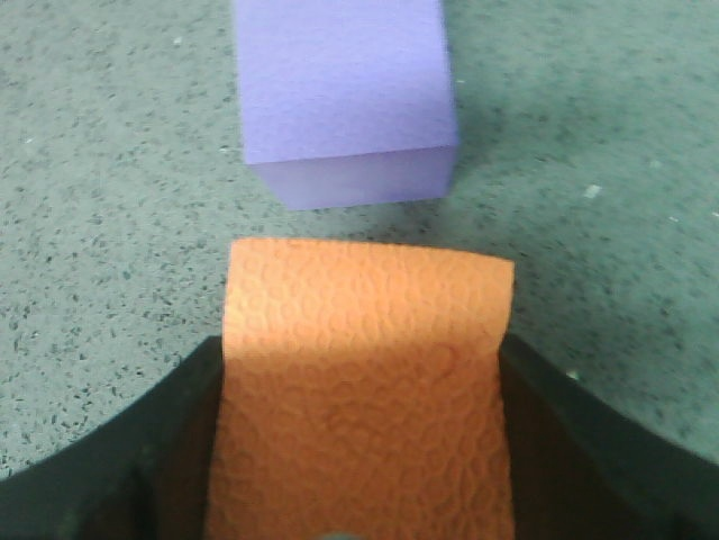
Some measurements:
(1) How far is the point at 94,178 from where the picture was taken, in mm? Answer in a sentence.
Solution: The point at 94,178 has a depth from the camera of 225 mm.
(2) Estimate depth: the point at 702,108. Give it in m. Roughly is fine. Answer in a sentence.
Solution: The z-distance from the camera to the point at 702,108 is 0.21 m.
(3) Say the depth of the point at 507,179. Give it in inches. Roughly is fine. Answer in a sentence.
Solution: In this image, the depth of the point at 507,179 is roughly 8 in.
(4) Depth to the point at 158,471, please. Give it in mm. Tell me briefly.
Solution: The depth of the point at 158,471 is 75 mm.
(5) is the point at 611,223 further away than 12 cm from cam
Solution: yes
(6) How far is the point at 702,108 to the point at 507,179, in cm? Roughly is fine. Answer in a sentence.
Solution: The actual distance between the point at 702,108 and the point at 507,179 is close to 8 cm.
